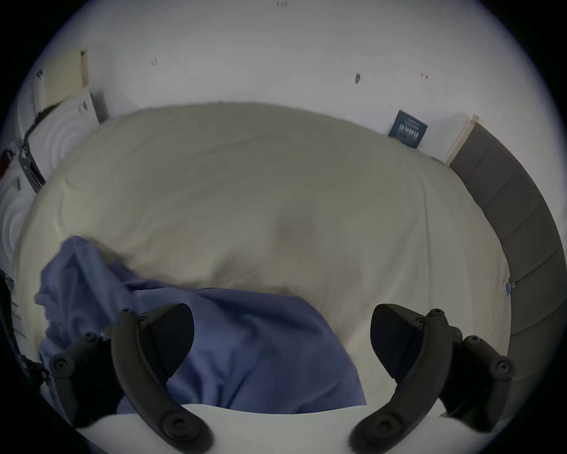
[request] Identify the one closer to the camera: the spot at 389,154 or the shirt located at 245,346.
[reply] The shirt located at 245,346
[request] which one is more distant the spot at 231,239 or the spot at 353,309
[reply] The spot at 231,239
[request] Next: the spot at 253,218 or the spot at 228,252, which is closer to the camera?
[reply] The spot at 228,252
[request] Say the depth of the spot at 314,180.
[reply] 0.280 m
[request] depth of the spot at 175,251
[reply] 0.181 m
